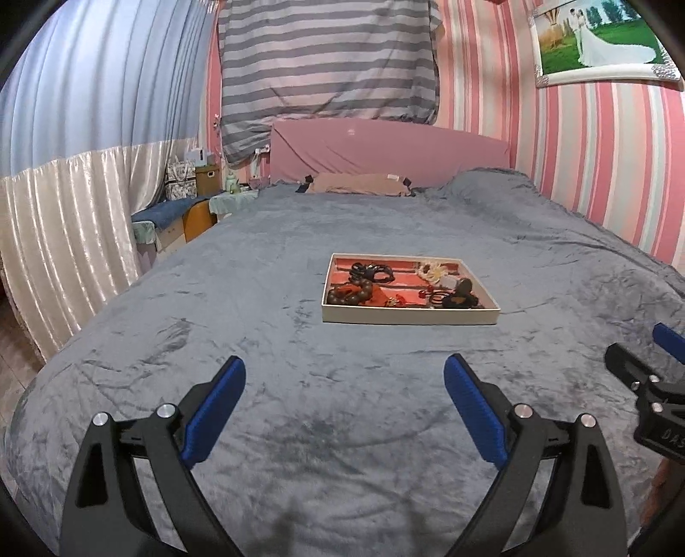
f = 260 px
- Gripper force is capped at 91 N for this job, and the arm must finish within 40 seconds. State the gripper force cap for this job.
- 91 N
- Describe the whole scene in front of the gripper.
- A shallow tray with a red-orange lining sits on a bed covered with a grey spread, holding dark beaded items and other small accessories. Behind it are a pink headboard, a striped curtain and pink striped wallpaper with a framed wedding picture. Long blue and cream curtains hang on the left, and black gripper fingers with blue pads show in the foreground.
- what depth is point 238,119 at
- 1750 mm
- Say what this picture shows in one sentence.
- A wrist or gripper camera's view of a bedroom, with a tray of small accessories resting on a grey-covered bed.
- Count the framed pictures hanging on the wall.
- One
